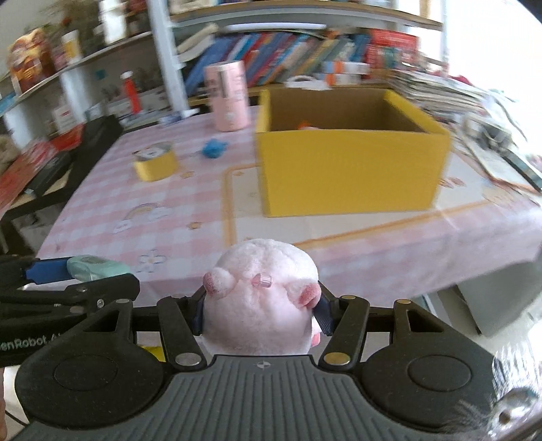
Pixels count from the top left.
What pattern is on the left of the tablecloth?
A checked pattern.

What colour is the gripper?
The gripper is black.

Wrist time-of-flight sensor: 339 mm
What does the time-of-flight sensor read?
339 mm.

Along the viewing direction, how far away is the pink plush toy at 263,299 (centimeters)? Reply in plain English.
Maybe 9.3 centimeters.

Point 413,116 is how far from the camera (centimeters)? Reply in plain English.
Roughly 31.1 centimeters.

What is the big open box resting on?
The table.

